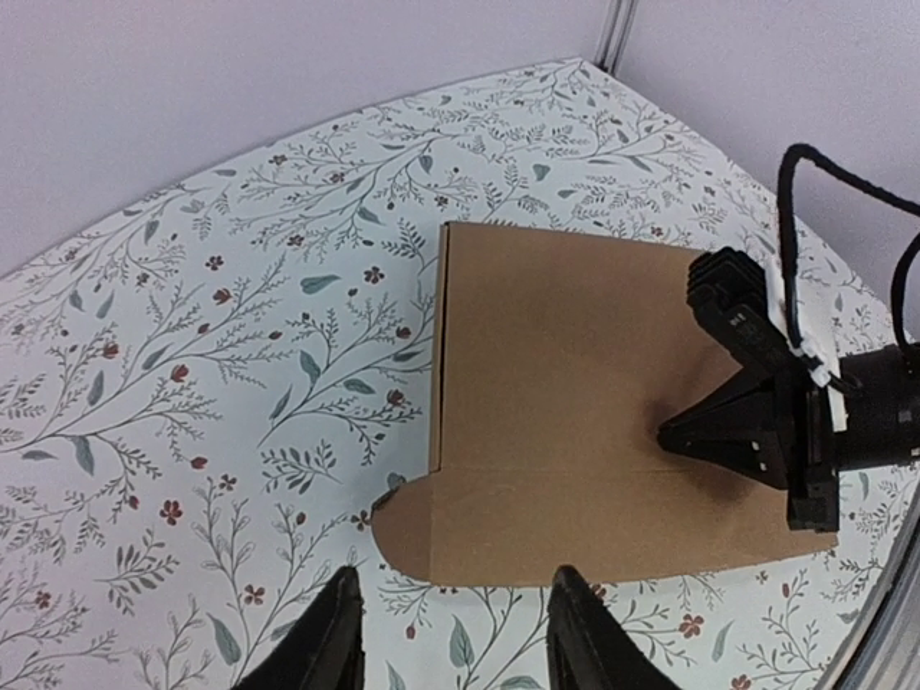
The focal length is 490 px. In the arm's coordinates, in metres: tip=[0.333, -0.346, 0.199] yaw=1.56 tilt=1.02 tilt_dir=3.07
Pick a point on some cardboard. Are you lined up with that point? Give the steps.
Cardboard: at (569, 344)
Going straight down, the gripper lands at: (423, 612)
Error right in the image ~ 0.082 m
Error up in the image ~ 0.151 m
Image right, in the arm's axes = (cos(yaw), sin(yaw)) = (cos(1.56), sin(1.56)) = (0.011, 1.000)
Image up, in the arm's axes = (-sin(yaw), cos(yaw)) = (-1.000, 0.011)
Move = error right * image right + error up * image up = 0.082 * (0.011, 1.000) + 0.151 * (-1.000, 0.011) = (-0.150, 0.084) m
Goal = tip + move = (0.333, -0.346) + (-0.150, 0.084) = (0.183, -0.262) m
Length of the move = sqrt((-0.150)**2 + 0.084**2) = 0.172 m
Lined up (within 0.02 m)? 0.172 >= 0.02, so no
